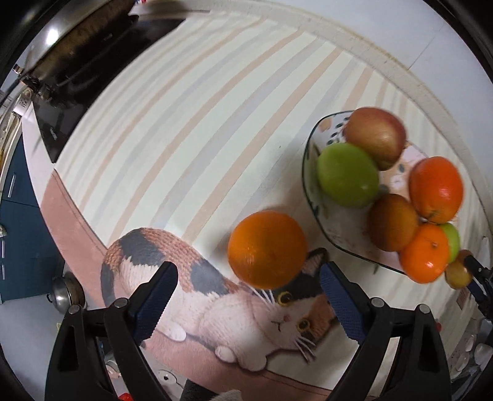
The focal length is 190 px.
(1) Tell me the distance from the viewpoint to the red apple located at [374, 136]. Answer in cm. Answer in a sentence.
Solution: The distance from the camera to the red apple located at [374, 136] is 12.8 cm.
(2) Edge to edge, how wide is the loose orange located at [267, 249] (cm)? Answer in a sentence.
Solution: To fit around the loose orange located at [267, 249], the fingers should spread 6.2 cm.
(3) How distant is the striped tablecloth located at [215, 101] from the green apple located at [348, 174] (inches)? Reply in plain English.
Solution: Straight-line distance, the green apple located at [348, 174] to the striped tablecloth located at [215, 101]: 6.7 in.
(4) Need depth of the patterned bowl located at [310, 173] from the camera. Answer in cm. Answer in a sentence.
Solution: Seen from the camera, the patterned bowl located at [310, 173] lies at a depth of 15.9 cm.
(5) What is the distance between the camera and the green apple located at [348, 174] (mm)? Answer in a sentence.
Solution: The green apple located at [348, 174] appears at a camera distance of 128 mm.
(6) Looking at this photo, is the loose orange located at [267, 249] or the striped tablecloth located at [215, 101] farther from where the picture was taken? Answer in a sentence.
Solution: Comparing the striped tablecloth located at [215, 101] and the loose orange located at [267, 249], the more distant object is the striped tablecloth.
